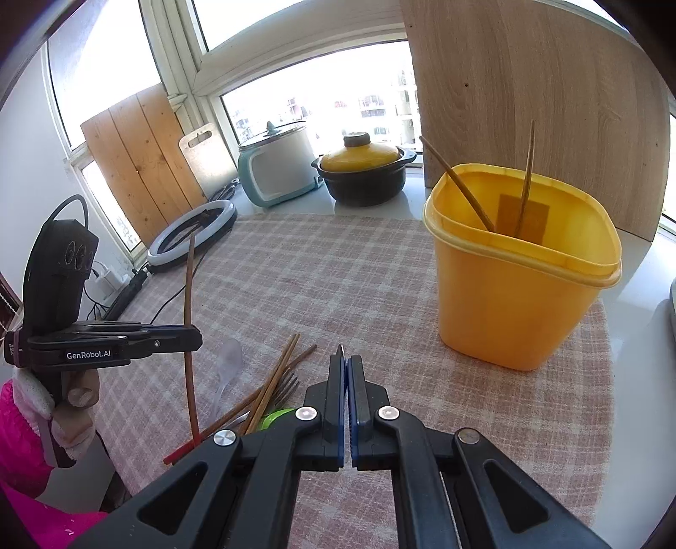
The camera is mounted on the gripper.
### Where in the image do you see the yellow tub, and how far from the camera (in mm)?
[520, 275], 120 millimetres

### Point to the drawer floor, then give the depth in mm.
not in the image

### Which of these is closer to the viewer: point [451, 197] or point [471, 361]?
point [451, 197]

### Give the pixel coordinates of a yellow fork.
not in the image

